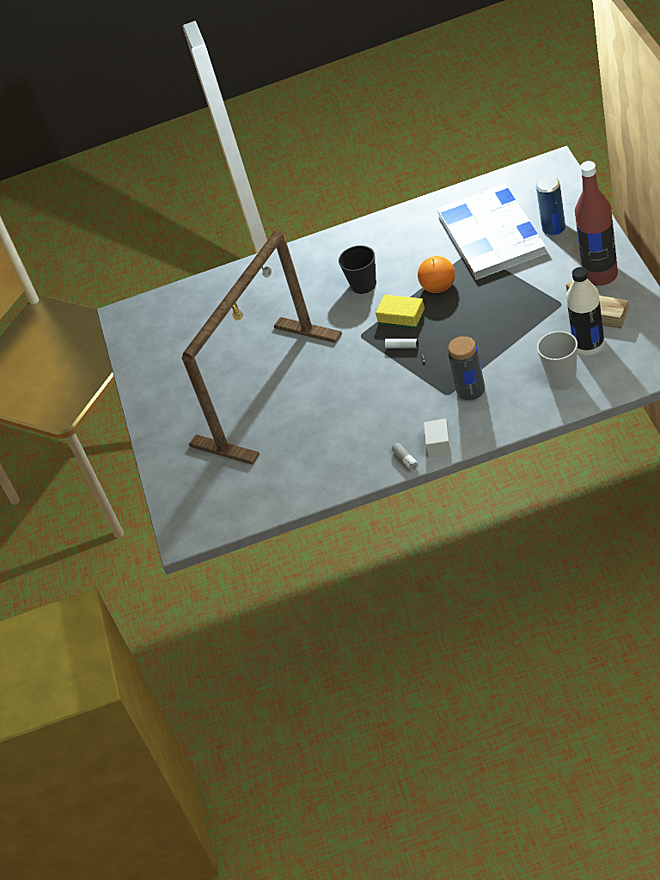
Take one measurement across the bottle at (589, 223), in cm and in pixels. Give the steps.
Real size ≈ 7.3 cm
Endpoints: (577, 225), (612, 221)
Size in the image = sqrt((612 - 577)^2 + (225 - 221)^2) = 35 px
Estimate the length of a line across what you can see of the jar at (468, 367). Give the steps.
Real size ≈ 5.8 cm
Endpoints: (452, 370), (480, 365)
Size in the image = sqrt((480 - 452)^2 + (370 - 365)^2) = 28 px
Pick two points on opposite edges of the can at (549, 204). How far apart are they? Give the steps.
Real size ≈ 13.9 cm
Endpoints: (546, 176), (554, 235)
Size in the image = sqrt((554 - 546)^2 + (235 - 176)^2) = 60 px
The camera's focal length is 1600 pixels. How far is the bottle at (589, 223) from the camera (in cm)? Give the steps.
Depth = focal length * real size / size in the image = 1600 * 7.3 / 35 = 333.7 cm
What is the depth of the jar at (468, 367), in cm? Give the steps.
Depth = focal length * real size / size in the image = 1600 * 5.8 / 28 = 331.4 cm
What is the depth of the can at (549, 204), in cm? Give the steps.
Depth = focal length * real size / size in the image = 1600 * 13.9 / 60 = 370.7 cm
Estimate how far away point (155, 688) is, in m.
4.132
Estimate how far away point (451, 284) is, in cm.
352.4
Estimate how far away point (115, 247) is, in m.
5.378
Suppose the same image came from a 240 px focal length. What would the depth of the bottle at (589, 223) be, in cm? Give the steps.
Depth = focal length * real size / size in the image = 240 * 7.3 / 35 = 50.1 cm
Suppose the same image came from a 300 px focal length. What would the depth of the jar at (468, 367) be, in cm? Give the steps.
Depth = focal length * real size / size in the image = 300 * 5.8 / 28 = 62.1 cm
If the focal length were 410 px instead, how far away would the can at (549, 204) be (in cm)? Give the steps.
Depth = focal length * real size / size in the image = 410 * 13.9 / 60 = 95.0 cm
